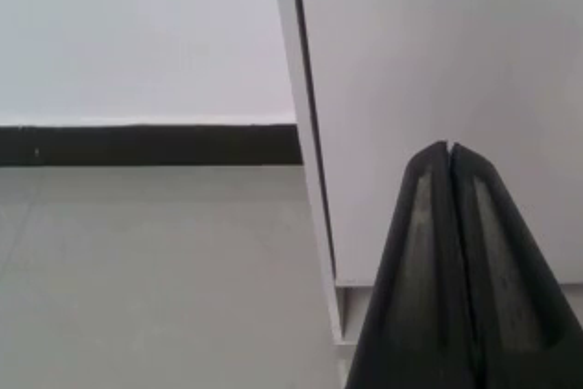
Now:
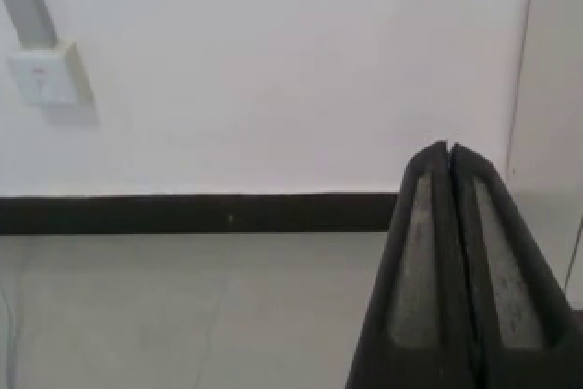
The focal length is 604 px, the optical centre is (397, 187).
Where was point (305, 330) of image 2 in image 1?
[94, 284]
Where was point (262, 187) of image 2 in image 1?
[53, 117]
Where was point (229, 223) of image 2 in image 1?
[26, 157]
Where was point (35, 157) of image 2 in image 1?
out of view
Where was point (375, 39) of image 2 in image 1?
out of view
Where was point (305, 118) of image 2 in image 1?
[76, 40]
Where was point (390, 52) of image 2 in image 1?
out of view
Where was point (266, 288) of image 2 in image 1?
[61, 233]
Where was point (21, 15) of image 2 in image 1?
out of view
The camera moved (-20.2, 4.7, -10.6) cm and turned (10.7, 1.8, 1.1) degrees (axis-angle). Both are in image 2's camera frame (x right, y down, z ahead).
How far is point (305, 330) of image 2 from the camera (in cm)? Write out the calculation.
In image 1: (94, 284)
Lens distortion: small
With the camera's turn undone = (94, 284) rotated by (-10.7, -1.8, -1.1) degrees = (57, 414)
Shift in x = 57 - 305 = -248 px
Pixels from centre = 57 - 397 = -340 px
Depth = (focal length × move right - pixels from centre × move ahead) / shift = (604 × (-20.2) - (-340) × (-10.6)) / (-248) = (-12200.8 - 3604) / (-248) = -15804.8 / (-248) = 63.7 cm
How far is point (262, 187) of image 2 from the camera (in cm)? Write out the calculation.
In image 1: (53, 117)
Lens distortion: small
With the camera's turn undone = (53, 117) rotated by (-10.7, -1.8, -1.1) degrees = (28, 237)
Shift in x = 28 - 262 = -234 px
Pixels from centre = 28 - 397 = -369 px
Depth = (focal length × move right - pixels from centre × move ahead) / shift = (604 × (-20.2) - (-369) × (-10.6)) / (-234) = (-12200.8 - 3911.4) / (-234) = -16112.2 / (-234) = 68.9 cm
